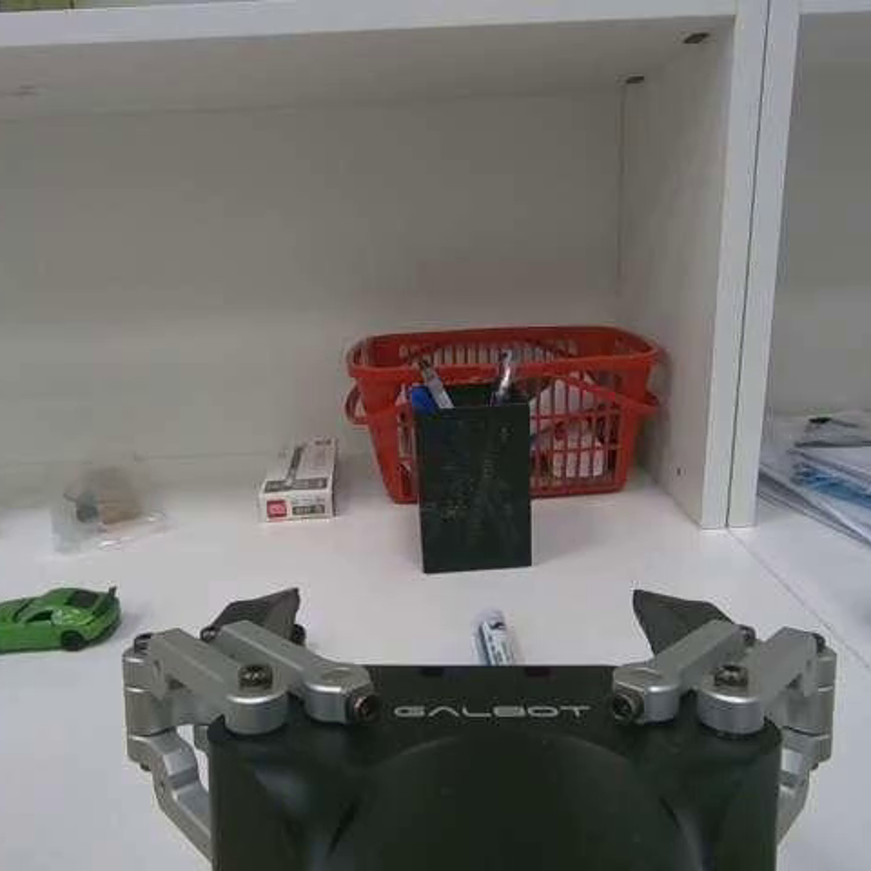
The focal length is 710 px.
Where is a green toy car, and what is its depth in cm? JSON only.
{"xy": [40, 617], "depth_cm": 39.1}
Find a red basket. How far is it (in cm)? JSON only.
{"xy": [588, 391], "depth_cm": 52.9}
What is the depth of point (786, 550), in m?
0.472
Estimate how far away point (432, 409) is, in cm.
43.4
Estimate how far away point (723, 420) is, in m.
0.486
